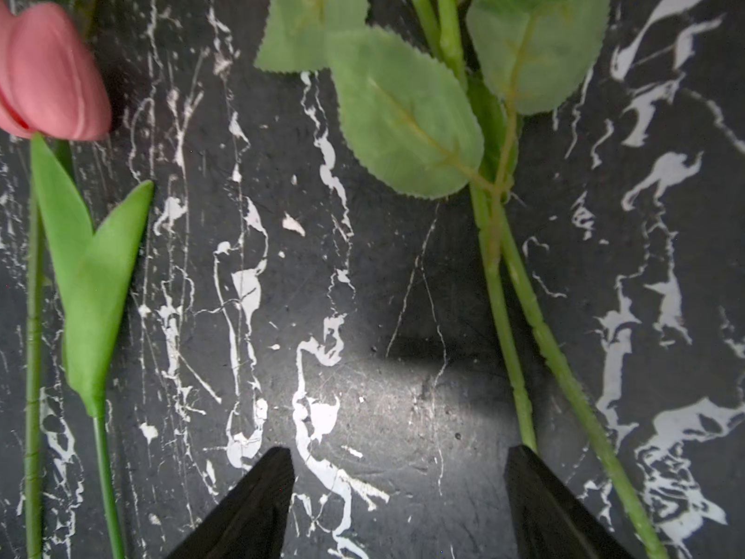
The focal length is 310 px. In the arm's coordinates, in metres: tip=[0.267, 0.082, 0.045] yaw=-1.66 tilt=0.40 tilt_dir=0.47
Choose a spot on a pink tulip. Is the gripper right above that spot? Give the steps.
Pink tulip: pixel (36, 82)
Going straight down, the gripper lands at: (430, 408)
Gap right in the image ≈ -0.142 m
Gap up in the image ≈ 0.115 m
Image right, in the arm's axes = (cos(yaw), sin(yaw)) = (cos(-1.66), sin(-1.66)) = (-0.089, -0.996)
Image up, in the arm's axes = (-sin(yaw), cos(yaw)) = (0.996, -0.089)
Move = gap right × image right + gap up × image up = -0.142 × (-0.089, -0.996) + 0.115 × (0.996, -0.089) = (0.127, 0.131) m
Target = tip + move = (0.267, 0.082) + (0.127, 0.131) = (0.394, 0.213) m
Length of the move = √(0.127² + 0.131²) = 0.182 m
Lined up (within 0.02 m)? 0.182 ≥ 0.02, so no
